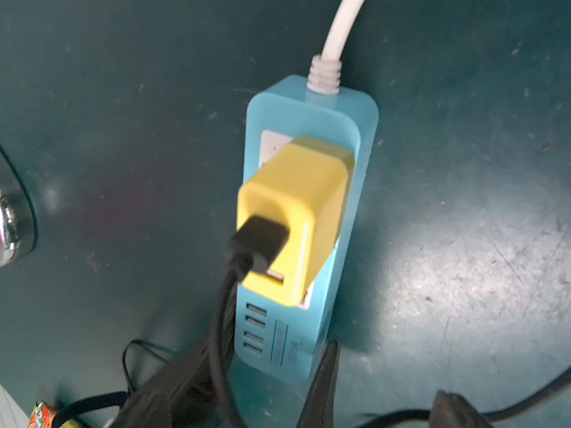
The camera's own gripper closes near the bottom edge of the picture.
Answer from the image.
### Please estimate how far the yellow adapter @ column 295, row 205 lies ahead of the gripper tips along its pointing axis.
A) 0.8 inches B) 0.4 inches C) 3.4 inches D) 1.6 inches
D)

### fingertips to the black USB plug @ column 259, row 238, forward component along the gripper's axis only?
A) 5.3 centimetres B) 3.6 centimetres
B)

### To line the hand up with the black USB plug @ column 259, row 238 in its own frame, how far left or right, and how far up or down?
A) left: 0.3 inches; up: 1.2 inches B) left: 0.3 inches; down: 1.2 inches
A)

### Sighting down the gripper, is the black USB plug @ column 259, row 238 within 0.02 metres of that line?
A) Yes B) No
B)

